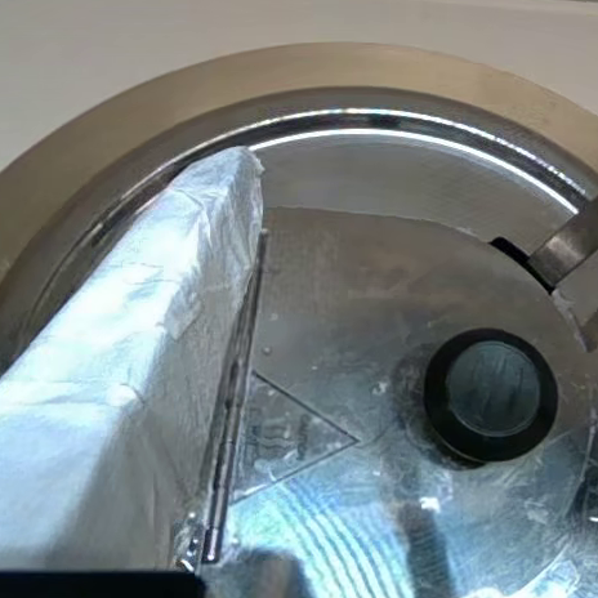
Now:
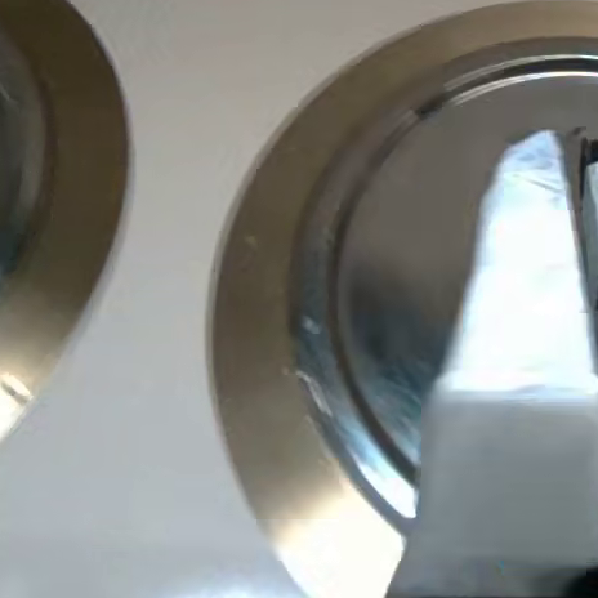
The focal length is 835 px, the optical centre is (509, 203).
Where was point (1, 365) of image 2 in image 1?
out of view
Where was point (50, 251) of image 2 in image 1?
out of view
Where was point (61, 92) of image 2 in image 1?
out of view
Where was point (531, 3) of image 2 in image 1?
[282, 49]
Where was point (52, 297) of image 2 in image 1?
out of view
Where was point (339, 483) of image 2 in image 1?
out of view
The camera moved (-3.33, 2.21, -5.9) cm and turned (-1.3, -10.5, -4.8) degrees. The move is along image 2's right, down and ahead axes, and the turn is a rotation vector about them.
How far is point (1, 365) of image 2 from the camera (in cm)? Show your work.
Same point in image 1: out of view, so can't triangulate
Depth by eye ≈ 29.8 cm
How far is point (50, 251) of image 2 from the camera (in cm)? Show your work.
Same point in image 1: out of view, so can't triangulate
Depth by eye ≈ 31.6 cm
